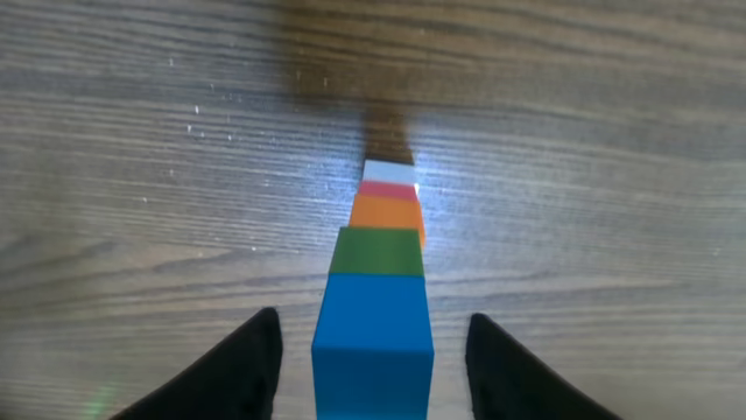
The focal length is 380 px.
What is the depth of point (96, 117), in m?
0.189
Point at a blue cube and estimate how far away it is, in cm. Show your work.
Location: (371, 350)
Endpoints: (312, 347), (433, 347)
Span in pixels = 433 - 312 = 121 px
True span ≈ 2.6 cm
Distance from the camera = focal length × true span / span in pixels = 380 × 2.6 / 121 = 8.2 cm
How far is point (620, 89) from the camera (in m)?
0.176
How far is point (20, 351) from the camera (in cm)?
26.0
